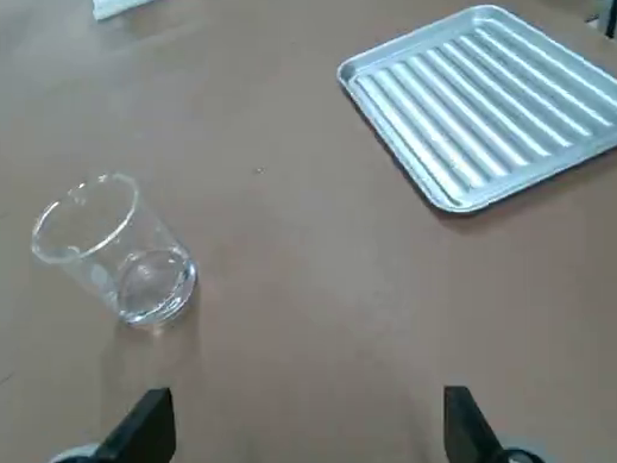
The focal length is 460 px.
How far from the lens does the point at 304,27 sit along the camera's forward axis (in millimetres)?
598

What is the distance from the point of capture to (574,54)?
0.404 m

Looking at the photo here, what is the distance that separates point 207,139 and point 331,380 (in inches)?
12.10

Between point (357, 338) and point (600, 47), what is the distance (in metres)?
0.366

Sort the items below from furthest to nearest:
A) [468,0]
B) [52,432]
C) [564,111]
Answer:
[468,0] → [564,111] → [52,432]

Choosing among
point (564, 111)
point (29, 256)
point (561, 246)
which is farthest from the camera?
point (29, 256)

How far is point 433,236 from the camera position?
0.344 metres

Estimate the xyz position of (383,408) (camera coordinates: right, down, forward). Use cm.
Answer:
(4.6, 10.8, 27.9)

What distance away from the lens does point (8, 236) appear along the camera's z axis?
49.3 centimetres

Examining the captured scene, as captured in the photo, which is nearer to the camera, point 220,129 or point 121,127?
point 220,129

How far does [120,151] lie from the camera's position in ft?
1.753

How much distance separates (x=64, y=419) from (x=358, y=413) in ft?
0.700

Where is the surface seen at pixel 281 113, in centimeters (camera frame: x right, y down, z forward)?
(-2.9, -12.6, 49.4)

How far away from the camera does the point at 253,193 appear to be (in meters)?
0.429

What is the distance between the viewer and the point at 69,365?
1.204 feet

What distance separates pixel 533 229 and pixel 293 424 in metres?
0.214

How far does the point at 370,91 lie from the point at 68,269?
318 mm

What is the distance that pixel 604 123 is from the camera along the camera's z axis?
1.175ft

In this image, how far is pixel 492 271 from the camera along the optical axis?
313 millimetres

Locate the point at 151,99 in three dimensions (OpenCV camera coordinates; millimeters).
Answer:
(-197, -167, 591)

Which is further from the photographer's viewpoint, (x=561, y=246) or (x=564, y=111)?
(x=564, y=111)

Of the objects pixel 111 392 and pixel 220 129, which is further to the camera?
pixel 220 129
